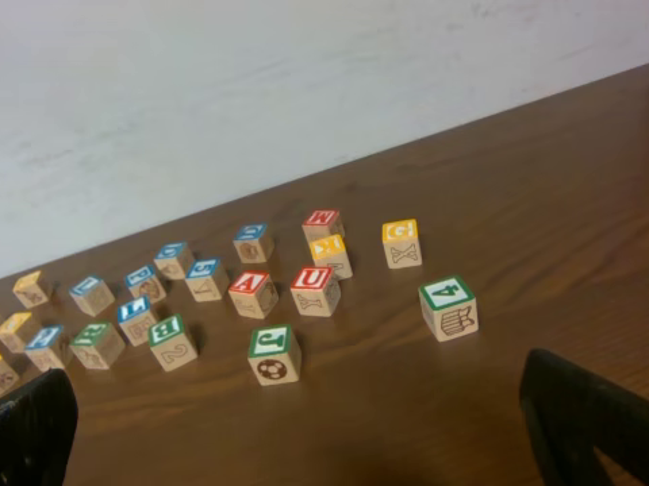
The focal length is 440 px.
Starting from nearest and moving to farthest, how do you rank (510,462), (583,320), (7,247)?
(510,462), (583,320), (7,247)

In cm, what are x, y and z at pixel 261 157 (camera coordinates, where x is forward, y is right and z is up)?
(60.0, -8.8, 11.8)

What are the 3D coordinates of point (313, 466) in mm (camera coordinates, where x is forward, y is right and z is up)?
(263, -7, -134)

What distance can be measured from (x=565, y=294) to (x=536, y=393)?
26.7 centimetres

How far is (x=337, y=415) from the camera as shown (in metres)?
0.29

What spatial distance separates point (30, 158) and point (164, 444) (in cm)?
44.5

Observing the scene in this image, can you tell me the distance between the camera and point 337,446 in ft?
0.89

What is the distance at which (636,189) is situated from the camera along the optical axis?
0.41 meters

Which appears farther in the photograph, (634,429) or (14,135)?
(14,135)

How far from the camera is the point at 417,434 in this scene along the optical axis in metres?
0.27

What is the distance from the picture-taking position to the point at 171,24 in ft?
1.65

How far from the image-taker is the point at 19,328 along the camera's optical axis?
42.3 cm

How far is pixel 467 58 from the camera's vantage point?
58.8cm

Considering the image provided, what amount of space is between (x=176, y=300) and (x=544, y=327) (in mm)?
331

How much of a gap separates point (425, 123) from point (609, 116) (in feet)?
0.69

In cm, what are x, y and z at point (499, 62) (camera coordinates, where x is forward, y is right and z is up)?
(59.8, 23.0, 23.9)

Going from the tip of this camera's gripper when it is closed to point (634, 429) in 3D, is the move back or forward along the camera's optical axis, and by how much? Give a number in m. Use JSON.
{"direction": "back", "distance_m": 0.026}

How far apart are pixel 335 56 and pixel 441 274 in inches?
12.87

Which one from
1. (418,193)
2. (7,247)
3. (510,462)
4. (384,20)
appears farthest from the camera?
(7,247)

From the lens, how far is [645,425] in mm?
68

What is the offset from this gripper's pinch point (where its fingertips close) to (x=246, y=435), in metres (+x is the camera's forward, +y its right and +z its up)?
(0.197, -0.044, -0.096)

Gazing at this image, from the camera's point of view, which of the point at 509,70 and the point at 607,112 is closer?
the point at 607,112

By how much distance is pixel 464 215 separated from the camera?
445mm

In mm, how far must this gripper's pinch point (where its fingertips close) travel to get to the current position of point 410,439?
197

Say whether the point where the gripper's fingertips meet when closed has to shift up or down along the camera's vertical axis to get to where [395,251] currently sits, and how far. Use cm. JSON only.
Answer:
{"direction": "up", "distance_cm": 2.7}

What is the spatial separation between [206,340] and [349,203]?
238mm

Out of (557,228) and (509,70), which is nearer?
(557,228)
